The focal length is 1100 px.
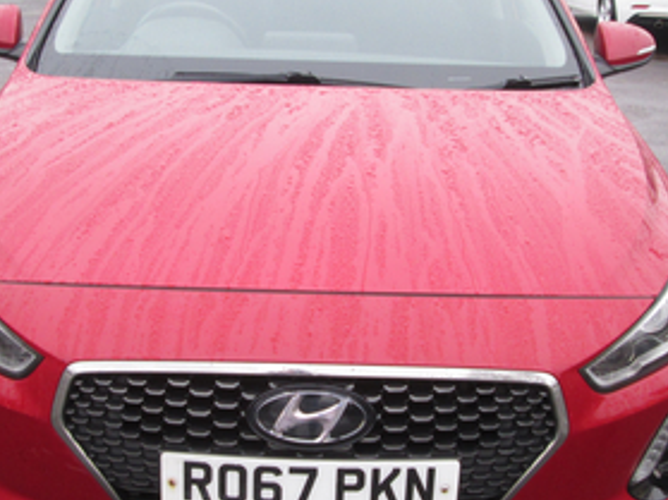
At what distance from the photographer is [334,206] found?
236 centimetres

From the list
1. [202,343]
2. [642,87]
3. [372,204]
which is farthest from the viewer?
[642,87]

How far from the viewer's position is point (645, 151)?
9.59 ft

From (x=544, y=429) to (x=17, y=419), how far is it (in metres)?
0.99

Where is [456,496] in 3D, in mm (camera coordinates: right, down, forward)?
(228, 461, 2036)

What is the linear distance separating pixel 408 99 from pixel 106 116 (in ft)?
2.63

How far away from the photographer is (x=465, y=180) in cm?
251

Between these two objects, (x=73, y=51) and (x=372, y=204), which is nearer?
(x=372, y=204)

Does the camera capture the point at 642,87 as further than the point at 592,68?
Yes

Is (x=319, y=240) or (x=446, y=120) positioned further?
(x=446, y=120)

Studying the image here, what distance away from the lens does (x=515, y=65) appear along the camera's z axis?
325cm

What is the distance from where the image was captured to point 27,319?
206cm

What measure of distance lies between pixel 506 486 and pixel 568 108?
129cm

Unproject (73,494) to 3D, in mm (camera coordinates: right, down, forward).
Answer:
(-496, 464, 2045)

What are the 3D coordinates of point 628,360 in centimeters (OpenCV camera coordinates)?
(57, 21, 212)

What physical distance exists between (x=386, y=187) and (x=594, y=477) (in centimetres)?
77

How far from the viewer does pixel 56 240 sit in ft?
7.31

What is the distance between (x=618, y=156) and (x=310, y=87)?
841 mm

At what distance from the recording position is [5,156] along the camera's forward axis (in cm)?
260

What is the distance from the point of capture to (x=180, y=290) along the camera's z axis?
208 cm

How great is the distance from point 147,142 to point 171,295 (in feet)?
2.19

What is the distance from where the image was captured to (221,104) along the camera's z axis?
287 cm

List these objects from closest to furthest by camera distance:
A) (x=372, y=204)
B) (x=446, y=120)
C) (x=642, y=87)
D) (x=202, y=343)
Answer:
1. (x=202, y=343)
2. (x=372, y=204)
3. (x=446, y=120)
4. (x=642, y=87)
